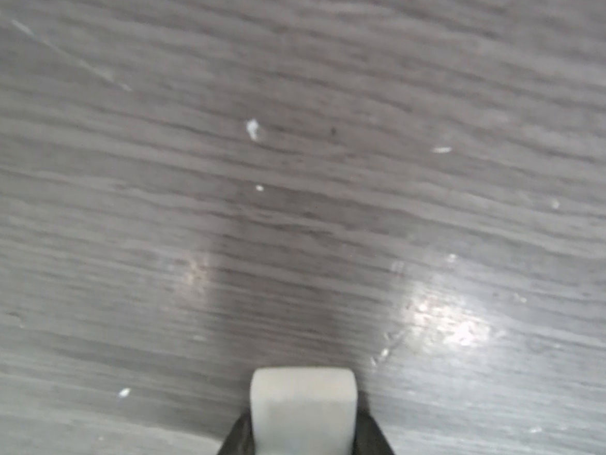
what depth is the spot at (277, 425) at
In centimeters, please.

8.0

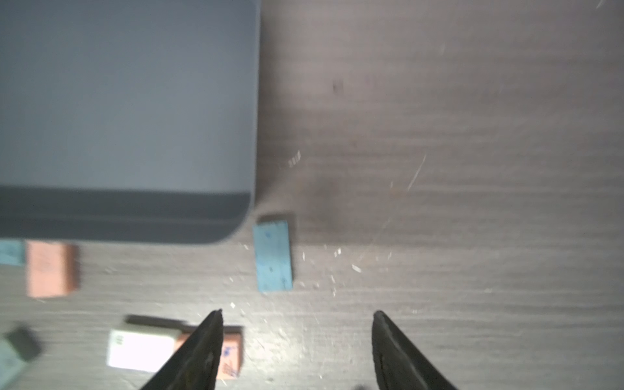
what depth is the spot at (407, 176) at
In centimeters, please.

16.7

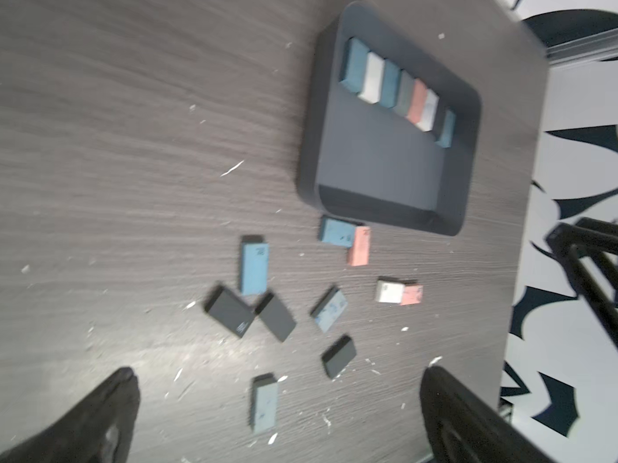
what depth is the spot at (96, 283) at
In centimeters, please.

19.9

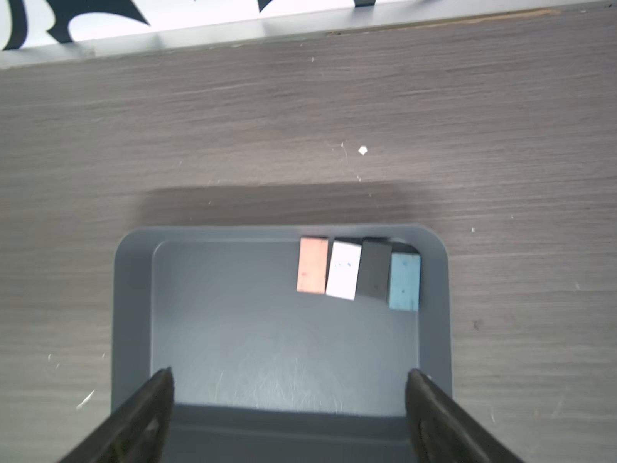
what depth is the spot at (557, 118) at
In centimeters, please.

23.9

